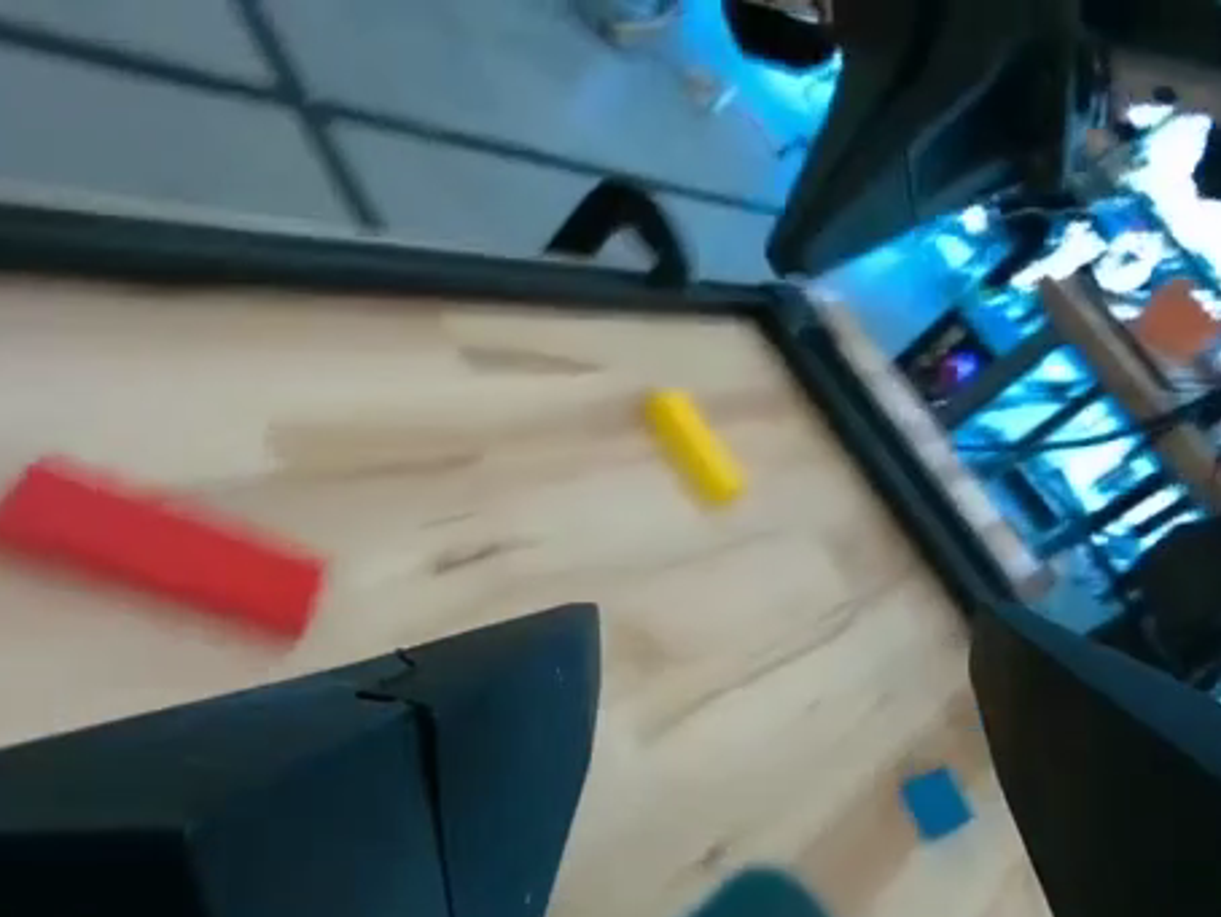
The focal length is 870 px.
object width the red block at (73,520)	0.03 m.
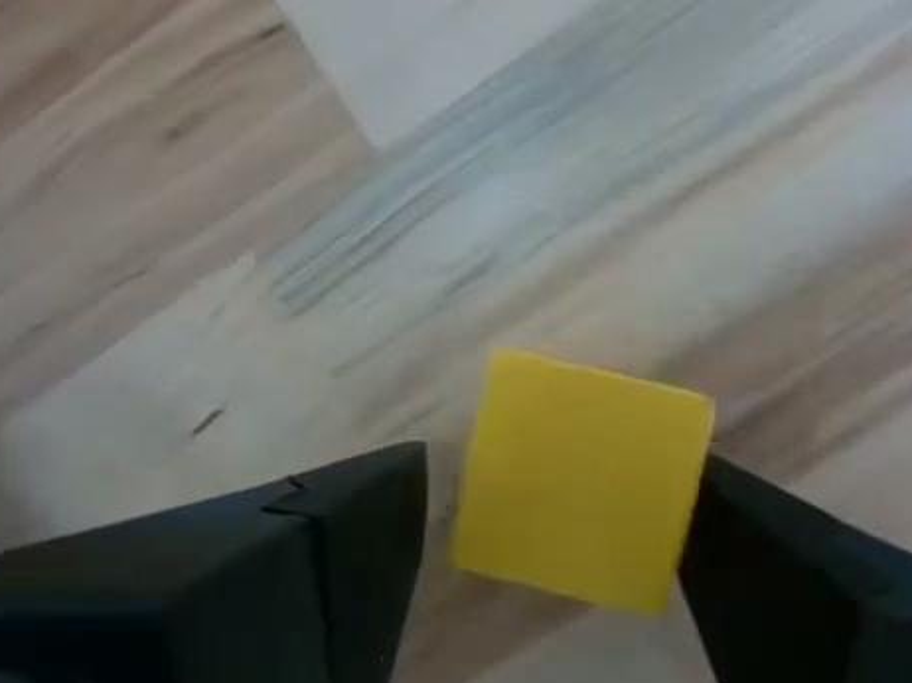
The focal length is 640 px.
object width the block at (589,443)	0.03 m.
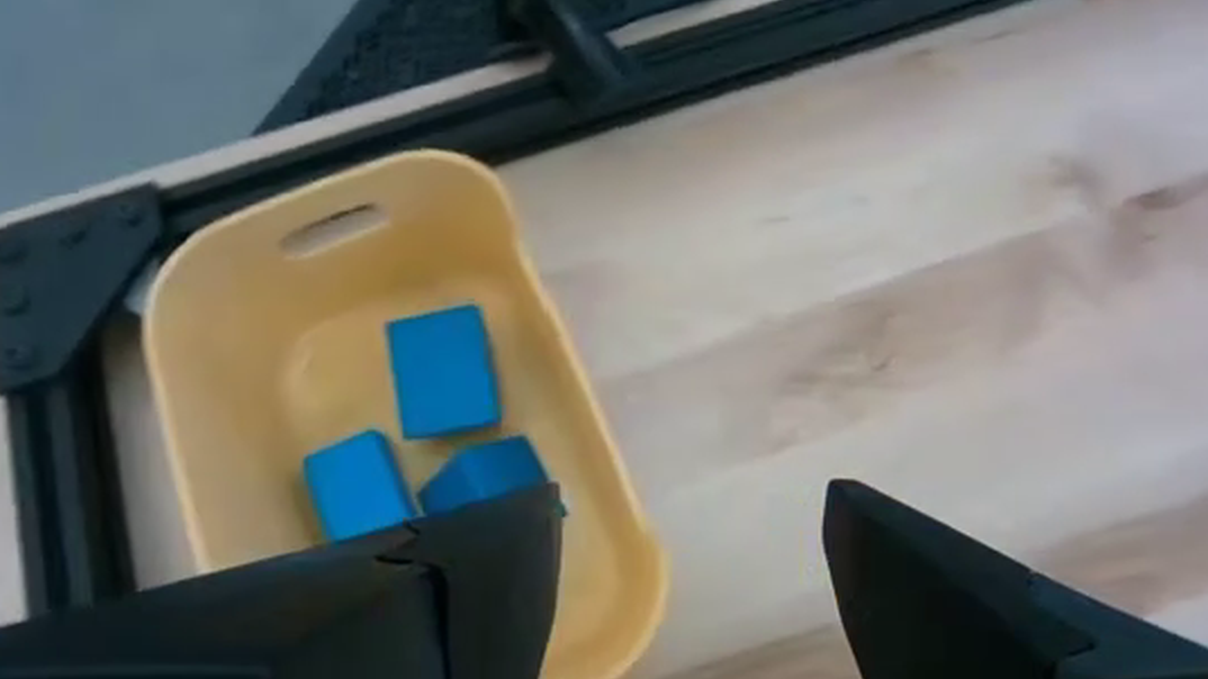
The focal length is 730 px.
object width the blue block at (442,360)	0.03 m.
